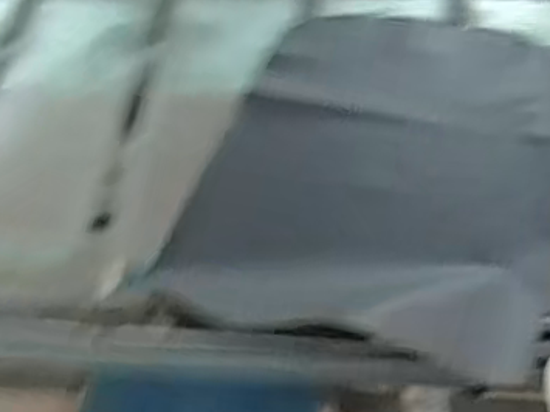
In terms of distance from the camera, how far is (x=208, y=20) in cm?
141.6

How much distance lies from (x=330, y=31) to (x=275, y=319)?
2.132 feet

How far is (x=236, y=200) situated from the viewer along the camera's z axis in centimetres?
109.1

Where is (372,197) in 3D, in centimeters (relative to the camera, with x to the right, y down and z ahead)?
(12.0, -1.0, 110.3)

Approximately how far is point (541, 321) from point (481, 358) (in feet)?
0.270

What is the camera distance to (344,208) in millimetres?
1083

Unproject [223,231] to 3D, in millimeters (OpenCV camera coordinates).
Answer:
(-60, 30, 1044)

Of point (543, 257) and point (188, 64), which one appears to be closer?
point (543, 257)

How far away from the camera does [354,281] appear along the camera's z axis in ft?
3.221

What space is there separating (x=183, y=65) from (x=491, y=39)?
0.488m

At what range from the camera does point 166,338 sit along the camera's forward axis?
36.66 inches

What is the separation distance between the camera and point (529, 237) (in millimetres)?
1062

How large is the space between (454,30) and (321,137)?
0.389 meters

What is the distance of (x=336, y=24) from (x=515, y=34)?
28.1 centimetres

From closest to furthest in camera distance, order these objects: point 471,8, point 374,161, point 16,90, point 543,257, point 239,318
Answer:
1. point 239,318
2. point 543,257
3. point 374,161
4. point 16,90
5. point 471,8

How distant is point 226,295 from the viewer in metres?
0.950

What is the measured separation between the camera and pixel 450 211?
109.1 centimetres

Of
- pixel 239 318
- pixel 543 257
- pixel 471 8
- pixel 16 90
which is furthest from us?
pixel 471 8

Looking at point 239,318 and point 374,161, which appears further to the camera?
point 374,161

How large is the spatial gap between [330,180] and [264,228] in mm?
111

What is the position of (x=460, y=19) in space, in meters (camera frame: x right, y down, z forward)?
(0.305, -0.307, 1.481)

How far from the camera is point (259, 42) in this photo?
141.7 cm

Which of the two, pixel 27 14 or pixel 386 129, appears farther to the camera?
pixel 27 14
